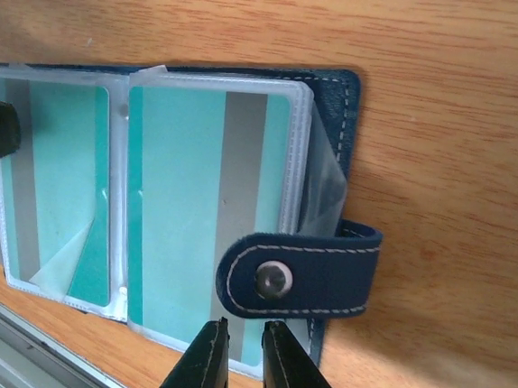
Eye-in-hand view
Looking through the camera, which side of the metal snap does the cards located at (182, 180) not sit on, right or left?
right
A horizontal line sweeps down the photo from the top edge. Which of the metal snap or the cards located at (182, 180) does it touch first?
the cards
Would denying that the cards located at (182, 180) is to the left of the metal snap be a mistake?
yes
